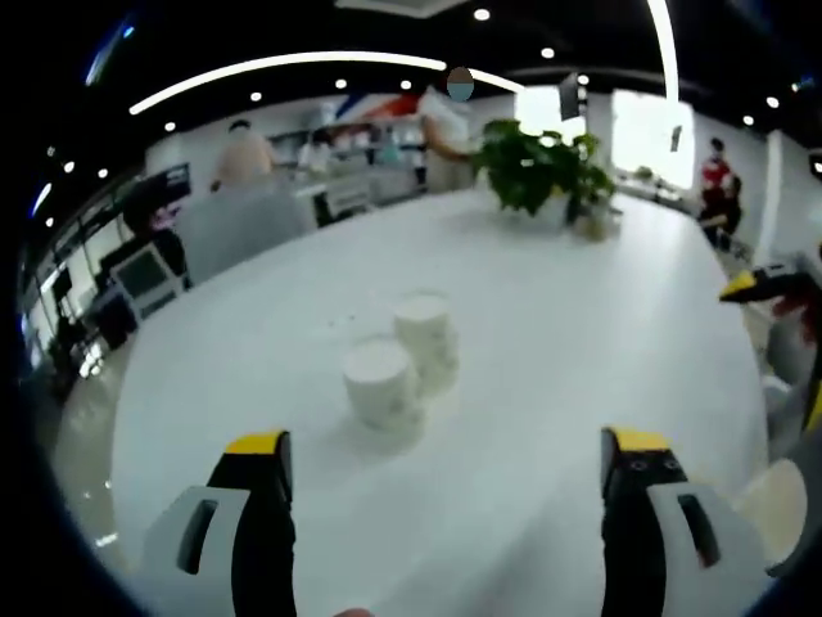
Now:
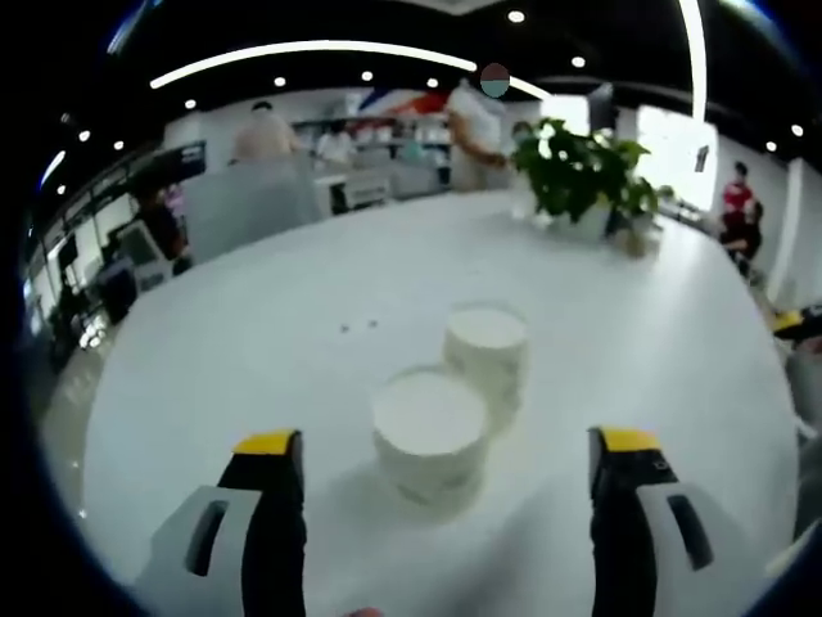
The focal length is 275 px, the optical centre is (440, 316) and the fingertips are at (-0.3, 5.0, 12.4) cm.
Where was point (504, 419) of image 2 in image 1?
[443, 377]
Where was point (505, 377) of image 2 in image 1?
[436, 341]
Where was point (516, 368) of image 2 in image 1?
[443, 335]
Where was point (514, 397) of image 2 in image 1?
[447, 359]
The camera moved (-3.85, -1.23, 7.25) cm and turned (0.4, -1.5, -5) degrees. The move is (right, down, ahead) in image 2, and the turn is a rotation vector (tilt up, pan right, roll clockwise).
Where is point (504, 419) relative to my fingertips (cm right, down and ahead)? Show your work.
In image 1: (443, 377)
Lens distortion: too large to triangulate
Estimated depth ~ 18.3 cm
Right of the camera ~ 4.5 cm
Down from the camera ~ 7.4 cm
Offset = (right, down, depth) - fingertips = (4.5, 7.4, 18.3) - (-0.3, 5.0, 12.4) = (4.8, 2.4, 5.9) cm
Between the fingers? no
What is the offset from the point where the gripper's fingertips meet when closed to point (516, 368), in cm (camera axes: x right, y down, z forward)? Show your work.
In image 1: (443, 335)
Lens distortion: small
Without the rotation = (443, 335) rotated by (-0.4, 1.5, 5) degrees = (448, 337)
Disparity in x = 448 - 516 = -68 px
Pixels from centre = 448 - 440 = 8 px
Depth = (focal length * move right - pixels from centre * move ahead) / disparity = (275 * (-3.85) - 8 * 7.25) / (-68) = (-1058.75 - 58) / (-68) = -1116.75 / (-68) = 16.4 cm
Right of the camera ~ 4.8 cm
Down from the camera ~ 3.2 cm
Offset = (right, down, depth) - fingertips = (4.8, 3.2, 16.4) - (-0.3, 5.0, 12.4) = (5.1, -1.8, 4.0) cm
Between the fingers? no
